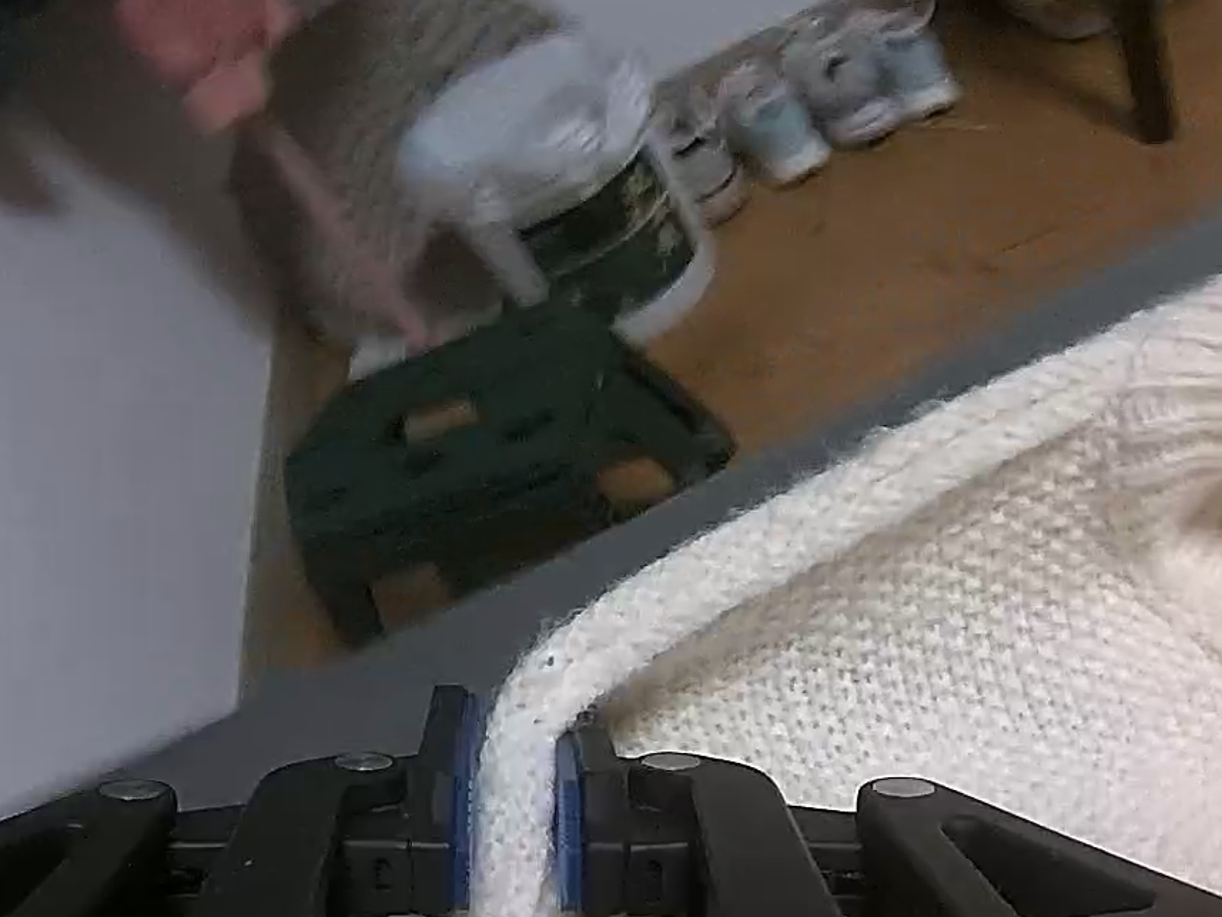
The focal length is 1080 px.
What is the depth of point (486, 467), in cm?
69.3
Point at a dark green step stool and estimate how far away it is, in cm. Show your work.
Pixel: (531, 479)
Endpoints: (296, 541), (661, 372)
Apparent size = √((661 - 296)² + (541 - 372)²) = 402 px
Physical size ≈ 27.6 cm
Distance from the camera = focal length × physical size / apparent size = 1080 × 27.6 / 402 = 74.1 cm
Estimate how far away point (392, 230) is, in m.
1.209
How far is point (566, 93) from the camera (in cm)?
95.7
